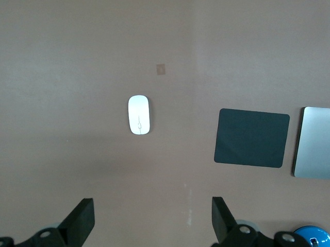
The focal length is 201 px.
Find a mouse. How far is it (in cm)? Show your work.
Location: (139, 114)
Edge pixels: (137, 95), (139, 134)
Span in pixels = √((139 − 137)² + (134 − 95)²) = 39 px
Real span ≈ 11.2 cm
Distance = focal length × real span / span in pixels = 201 × 11.2 / 39 = 57.7 cm
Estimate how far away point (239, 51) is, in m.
0.557
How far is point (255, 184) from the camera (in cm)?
60.4
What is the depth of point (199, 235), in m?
0.626
